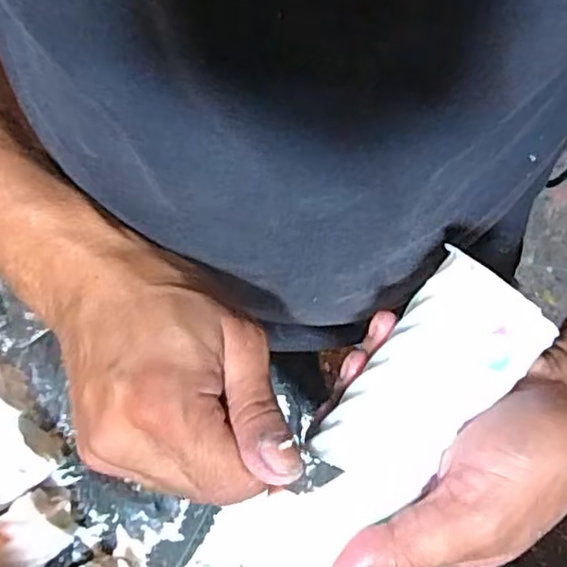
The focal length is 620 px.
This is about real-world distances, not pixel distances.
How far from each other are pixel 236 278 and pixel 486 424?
13.2cm

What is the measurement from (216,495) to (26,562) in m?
0.321

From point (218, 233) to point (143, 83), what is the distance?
0.069 m

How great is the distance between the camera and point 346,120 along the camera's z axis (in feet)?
0.713

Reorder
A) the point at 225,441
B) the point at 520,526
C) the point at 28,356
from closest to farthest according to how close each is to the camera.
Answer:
the point at 520,526, the point at 225,441, the point at 28,356

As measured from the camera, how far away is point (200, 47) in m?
0.206

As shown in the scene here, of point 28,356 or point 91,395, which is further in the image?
point 28,356

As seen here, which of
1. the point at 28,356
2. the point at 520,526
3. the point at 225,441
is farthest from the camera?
the point at 28,356

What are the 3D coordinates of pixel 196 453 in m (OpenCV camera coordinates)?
(-0.031, 0.064, 0.230)

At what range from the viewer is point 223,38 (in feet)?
0.666

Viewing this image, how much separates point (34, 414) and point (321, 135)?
0.437 meters

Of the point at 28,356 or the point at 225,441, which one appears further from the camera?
the point at 28,356

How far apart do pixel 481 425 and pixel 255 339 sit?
96 mm

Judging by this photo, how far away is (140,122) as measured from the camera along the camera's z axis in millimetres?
234

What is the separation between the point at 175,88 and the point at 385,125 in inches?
2.92

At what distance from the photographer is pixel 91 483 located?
0.535m

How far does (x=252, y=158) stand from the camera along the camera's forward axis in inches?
9.29

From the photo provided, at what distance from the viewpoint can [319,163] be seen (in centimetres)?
23.3

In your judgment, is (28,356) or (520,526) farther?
(28,356)

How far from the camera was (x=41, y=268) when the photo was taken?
0.917 feet

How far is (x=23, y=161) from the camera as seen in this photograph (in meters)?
0.289

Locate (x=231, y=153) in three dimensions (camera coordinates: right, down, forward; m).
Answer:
(-0.018, -0.048, 0.237)

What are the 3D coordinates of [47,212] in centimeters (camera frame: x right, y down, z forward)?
(-10.1, -3.0, 28.0)
